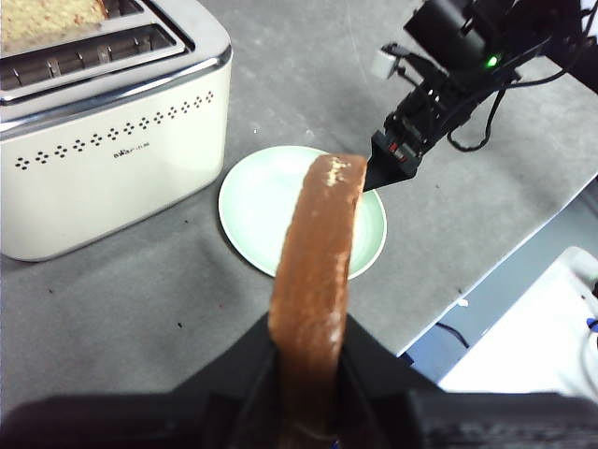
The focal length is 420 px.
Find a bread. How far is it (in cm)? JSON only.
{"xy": [308, 304], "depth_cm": 8.9}
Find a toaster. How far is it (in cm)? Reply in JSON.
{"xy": [113, 109], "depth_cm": 32.3}
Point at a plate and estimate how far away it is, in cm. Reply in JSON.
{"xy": [260, 189], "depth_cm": 52.8}
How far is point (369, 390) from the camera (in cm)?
7.9
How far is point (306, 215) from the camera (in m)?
0.10
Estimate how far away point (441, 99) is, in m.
0.43
